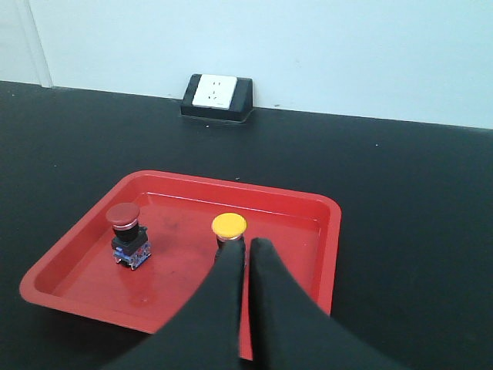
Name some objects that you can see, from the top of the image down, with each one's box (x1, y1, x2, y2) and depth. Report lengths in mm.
- black power outlet box: [180, 74, 253, 122]; 835 mm
- red plastic tray: [20, 170, 340, 333]; 463 mm
- red push button: [106, 203, 140, 230]; 437 mm

